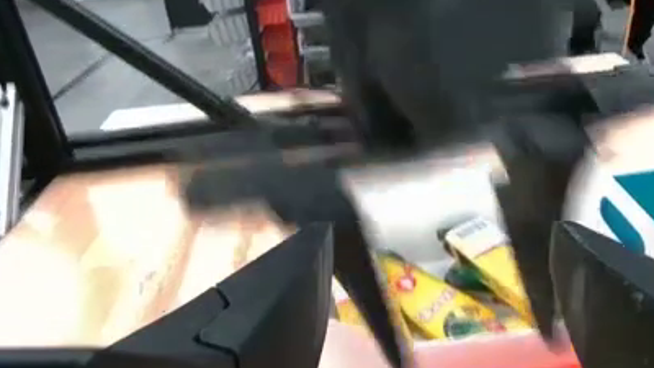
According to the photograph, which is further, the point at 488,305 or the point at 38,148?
the point at 38,148

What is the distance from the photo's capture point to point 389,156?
0.194 m

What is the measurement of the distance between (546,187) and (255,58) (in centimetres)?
243.8

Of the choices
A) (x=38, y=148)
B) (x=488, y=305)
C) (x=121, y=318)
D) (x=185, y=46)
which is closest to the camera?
(x=488, y=305)

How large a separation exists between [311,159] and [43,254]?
1.248ft

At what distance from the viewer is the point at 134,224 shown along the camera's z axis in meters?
0.499

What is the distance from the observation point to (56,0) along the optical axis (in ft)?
1.685

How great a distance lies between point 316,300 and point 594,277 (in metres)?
0.046

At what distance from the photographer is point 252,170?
178 millimetres

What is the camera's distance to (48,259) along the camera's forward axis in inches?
18.50

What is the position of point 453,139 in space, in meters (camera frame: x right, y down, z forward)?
(0.045, -0.016, 0.185)

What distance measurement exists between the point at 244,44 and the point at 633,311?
260.2cm

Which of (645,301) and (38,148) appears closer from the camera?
(645,301)

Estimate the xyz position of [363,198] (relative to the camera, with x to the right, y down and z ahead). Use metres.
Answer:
(0.025, 0.009, 0.347)

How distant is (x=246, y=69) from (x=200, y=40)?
151.2 centimetres

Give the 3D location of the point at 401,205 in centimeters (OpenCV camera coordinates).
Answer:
(5.0, 1.4, 35.0)

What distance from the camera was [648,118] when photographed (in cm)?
54.2

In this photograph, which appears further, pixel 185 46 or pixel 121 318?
pixel 185 46

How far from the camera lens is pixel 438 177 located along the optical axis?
344 mm

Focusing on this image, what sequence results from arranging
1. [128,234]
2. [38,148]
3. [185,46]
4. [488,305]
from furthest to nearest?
[185,46], [38,148], [128,234], [488,305]

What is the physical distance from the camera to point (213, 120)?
2.098 ft

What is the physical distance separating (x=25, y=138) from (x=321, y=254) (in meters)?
0.573

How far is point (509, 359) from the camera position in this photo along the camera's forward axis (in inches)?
9.34
